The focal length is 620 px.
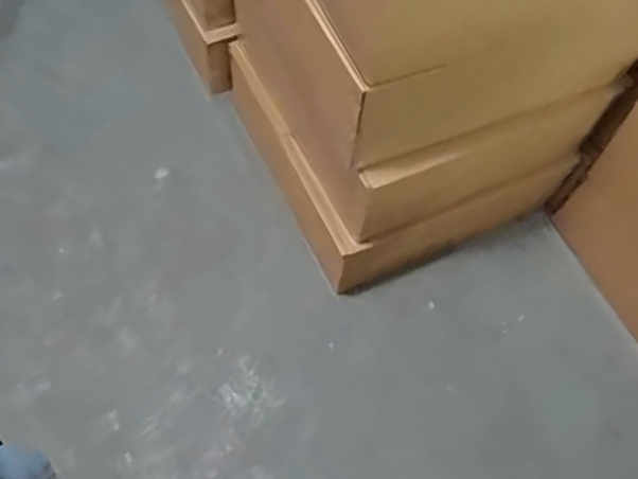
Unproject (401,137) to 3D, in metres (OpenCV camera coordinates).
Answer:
(0.143, -0.178, 1.086)

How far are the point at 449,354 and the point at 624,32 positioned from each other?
2.433 feet

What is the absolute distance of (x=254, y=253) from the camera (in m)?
1.487

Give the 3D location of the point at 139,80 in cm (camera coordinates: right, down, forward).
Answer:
(-50.6, -44.9, 175.8)

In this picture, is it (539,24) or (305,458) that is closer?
(539,24)

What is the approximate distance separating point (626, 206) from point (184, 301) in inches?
41.16

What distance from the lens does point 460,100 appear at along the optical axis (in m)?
1.082

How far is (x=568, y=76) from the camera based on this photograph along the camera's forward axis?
116.4 cm

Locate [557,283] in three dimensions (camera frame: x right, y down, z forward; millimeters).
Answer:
(554, 102, 1449)

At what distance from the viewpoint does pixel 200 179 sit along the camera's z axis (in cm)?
159.7

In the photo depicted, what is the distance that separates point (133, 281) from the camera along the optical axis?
1476 millimetres

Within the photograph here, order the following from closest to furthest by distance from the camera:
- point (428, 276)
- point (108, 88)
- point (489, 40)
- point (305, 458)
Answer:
point (489, 40)
point (305, 458)
point (428, 276)
point (108, 88)

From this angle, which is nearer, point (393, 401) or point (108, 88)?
point (393, 401)

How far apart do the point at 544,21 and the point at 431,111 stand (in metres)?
0.222

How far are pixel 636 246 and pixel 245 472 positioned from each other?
3.277ft

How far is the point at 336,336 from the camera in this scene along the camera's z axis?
142.5 centimetres

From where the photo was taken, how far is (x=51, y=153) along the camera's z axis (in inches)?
65.88

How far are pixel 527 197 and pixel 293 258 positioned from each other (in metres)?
0.572

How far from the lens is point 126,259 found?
1.498 metres

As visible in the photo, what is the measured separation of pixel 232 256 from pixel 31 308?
47.4cm

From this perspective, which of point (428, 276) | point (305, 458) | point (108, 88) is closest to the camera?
point (305, 458)

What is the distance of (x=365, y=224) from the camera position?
126.3 centimetres

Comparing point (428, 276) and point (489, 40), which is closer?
point (489, 40)
